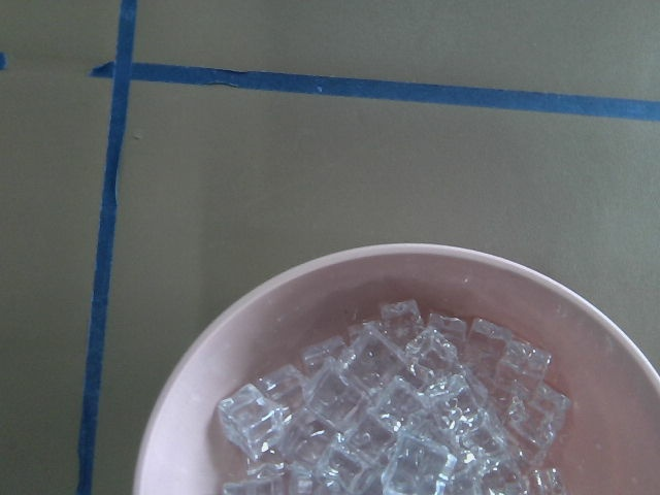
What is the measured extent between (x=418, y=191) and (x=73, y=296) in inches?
8.16

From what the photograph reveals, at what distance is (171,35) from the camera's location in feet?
0.879

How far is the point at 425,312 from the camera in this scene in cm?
23.5

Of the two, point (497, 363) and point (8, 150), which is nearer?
point (497, 363)

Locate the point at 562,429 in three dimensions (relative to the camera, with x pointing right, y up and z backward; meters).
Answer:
(0.108, -0.085, -0.221)

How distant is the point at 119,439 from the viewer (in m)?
0.279

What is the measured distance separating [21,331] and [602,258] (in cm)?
33.3

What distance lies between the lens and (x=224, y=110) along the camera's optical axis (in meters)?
0.267

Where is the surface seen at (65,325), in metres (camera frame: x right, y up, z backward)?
(-0.156, -0.047, -0.279)

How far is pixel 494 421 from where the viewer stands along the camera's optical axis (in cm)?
22.1

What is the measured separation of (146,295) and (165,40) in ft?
0.475

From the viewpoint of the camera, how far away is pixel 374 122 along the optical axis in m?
0.262

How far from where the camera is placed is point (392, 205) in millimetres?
262

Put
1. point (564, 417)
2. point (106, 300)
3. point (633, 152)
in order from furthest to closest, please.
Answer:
point (106, 300)
point (633, 152)
point (564, 417)

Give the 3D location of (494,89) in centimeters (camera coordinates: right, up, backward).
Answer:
(8.8, 8.4, -25.7)

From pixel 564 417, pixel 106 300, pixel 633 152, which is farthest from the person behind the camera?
pixel 106 300

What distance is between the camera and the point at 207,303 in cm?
27.2

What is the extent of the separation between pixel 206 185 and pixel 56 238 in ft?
0.312

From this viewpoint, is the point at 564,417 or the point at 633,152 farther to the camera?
the point at 633,152

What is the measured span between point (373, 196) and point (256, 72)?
0.095m

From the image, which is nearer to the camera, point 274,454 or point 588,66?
point 274,454

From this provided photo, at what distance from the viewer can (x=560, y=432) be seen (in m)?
0.222

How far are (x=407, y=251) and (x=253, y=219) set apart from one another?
12.6 cm
